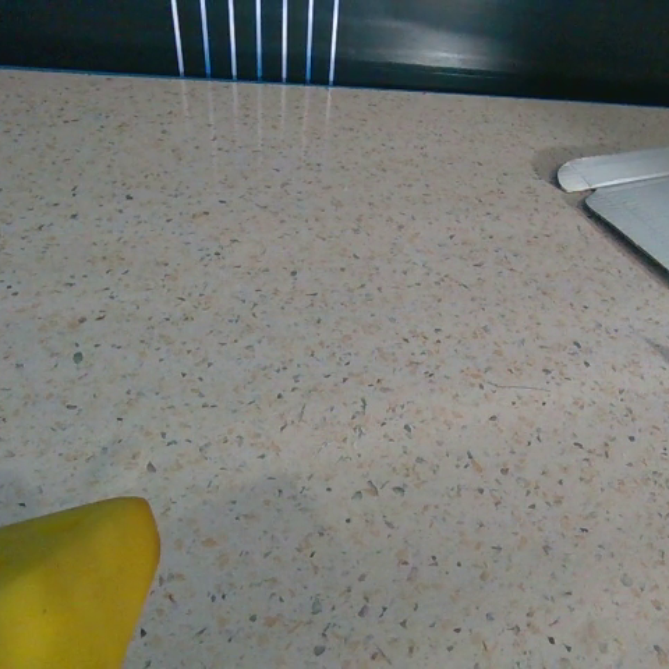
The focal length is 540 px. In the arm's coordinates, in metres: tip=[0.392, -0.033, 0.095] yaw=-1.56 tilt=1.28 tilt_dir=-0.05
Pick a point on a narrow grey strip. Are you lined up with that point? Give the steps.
Narrow grey strip: pixel (335, 52)
Spot straight below the gripper: (365, 668)
Offset right in the image ≈ -0.061 m
Offset up in the image ≈ 0.411 m
Image right, in the arm's axes = (cos(yaw), sin(yaw)) = (cos(-1.56), sin(-1.56)) = (0.011, -1.000)
Image up, in the arm's axes = (-sin(yaw), cos(yaw)) = (1.000, 0.011)
Move = offset right × image right + offset up × image up = -0.061 × (0.011, -1.000) + 0.411 × (1.000, 0.011) = (0.410, 0.066) m
Target = tip + move = (0.392, -0.033) + (0.410, 0.066) = (0.802, 0.033) m
Distance to move = √(0.410² + 0.066²) = 0.415 m
Lined up (within 0.02 m)? 0.415 ≥ 0.02, so no
